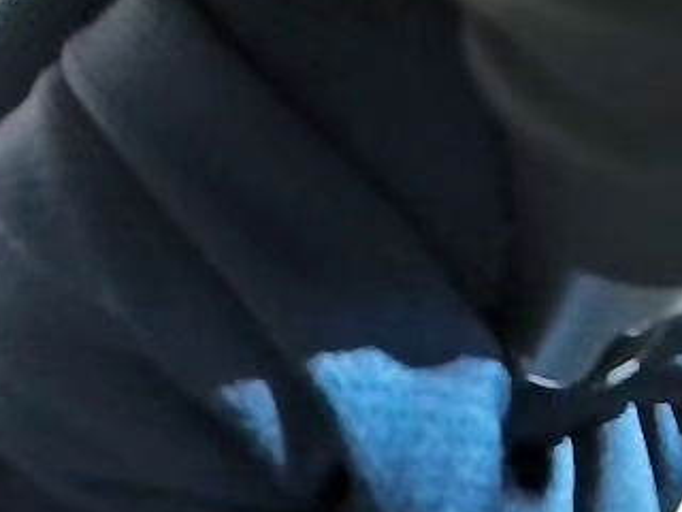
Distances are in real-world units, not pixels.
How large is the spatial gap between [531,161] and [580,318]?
0.066 feet

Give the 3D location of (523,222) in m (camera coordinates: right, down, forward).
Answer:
(0.022, -0.004, 0.085)

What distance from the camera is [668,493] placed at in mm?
113

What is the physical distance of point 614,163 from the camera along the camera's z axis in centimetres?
7.4

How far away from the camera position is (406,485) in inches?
2.77

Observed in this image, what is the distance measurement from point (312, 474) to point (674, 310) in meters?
0.047

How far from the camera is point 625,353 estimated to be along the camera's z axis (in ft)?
0.289

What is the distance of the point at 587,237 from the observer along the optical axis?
0.271ft

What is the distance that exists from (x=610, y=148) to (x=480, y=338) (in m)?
0.025

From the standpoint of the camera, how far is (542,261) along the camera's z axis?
8.5 cm

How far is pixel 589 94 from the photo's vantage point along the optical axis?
0.223 feet

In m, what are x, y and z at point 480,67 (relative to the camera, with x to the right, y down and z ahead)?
(0.015, -0.021, 0.079)

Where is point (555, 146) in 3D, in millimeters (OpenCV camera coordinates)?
(23, -12, 78)

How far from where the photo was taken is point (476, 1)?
73 mm

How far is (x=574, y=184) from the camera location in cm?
8.0

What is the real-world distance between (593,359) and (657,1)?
44 millimetres

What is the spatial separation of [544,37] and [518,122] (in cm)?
1.4
